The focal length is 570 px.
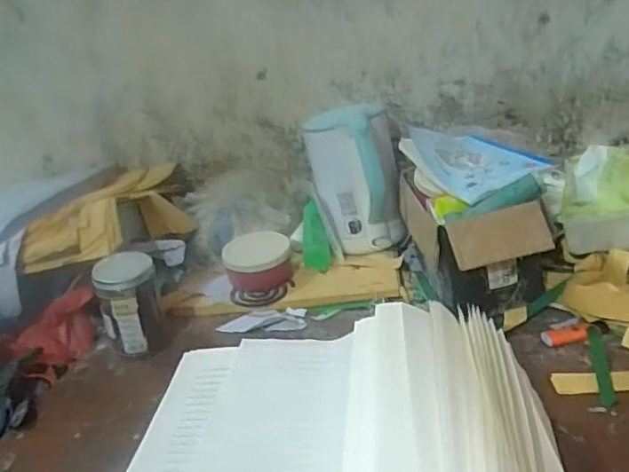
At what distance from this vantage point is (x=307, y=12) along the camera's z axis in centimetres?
102.6

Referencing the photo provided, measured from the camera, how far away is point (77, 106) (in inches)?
48.92

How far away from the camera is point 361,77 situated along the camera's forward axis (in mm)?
1042

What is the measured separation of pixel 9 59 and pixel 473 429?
1.256 meters

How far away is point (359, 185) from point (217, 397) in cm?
49.5

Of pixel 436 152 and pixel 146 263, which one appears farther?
pixel 436 152

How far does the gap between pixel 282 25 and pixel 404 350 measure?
733 mm

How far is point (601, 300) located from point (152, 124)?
927mm

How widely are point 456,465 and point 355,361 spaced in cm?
17.1

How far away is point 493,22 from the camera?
0.967 metres

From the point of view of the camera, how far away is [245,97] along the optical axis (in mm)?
1141

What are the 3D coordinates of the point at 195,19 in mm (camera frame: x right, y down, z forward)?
(-234, -424, 1110)

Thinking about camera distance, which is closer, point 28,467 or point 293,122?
point 28,467

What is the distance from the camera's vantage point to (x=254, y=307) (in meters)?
0.932

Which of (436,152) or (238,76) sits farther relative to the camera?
(238,76)

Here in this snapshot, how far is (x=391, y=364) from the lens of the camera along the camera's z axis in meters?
0.524

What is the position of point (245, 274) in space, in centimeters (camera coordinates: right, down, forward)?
(-11.7, 6.6, 96.5)

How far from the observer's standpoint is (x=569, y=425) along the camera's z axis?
60.5cm

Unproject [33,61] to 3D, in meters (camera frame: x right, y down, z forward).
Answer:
(-0.612, -0.380, 1.232)

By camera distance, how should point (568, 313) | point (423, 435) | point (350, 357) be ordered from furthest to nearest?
point (568, 313), point (350, 357), point (423, 435)

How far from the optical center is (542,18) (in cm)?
95.6

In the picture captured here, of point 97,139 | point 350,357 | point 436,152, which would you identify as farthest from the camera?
point 97,139

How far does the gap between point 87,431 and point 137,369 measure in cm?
12.2
